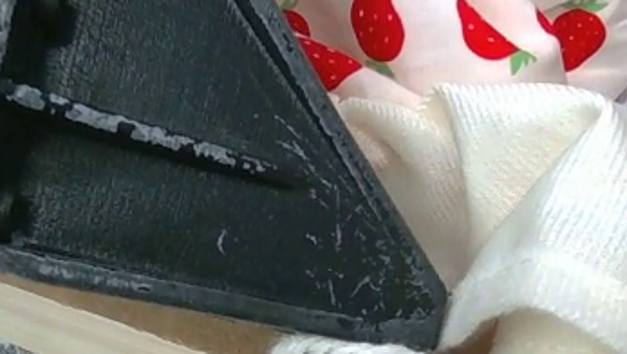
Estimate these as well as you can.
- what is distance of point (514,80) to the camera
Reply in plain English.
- Point (514,80) appears at a camera distance of 16.9 cm.
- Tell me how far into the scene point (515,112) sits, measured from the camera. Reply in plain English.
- From the lens, point (515,112) is about 13.6 cm away.
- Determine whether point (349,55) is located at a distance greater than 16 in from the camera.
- No.
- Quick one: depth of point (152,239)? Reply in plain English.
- The depth of point (152,239) is 12.2 cm.
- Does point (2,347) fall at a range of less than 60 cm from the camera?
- Yes.
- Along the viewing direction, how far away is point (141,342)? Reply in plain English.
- The estimated depth of point (141,342) from the camera is 18.9 cm.
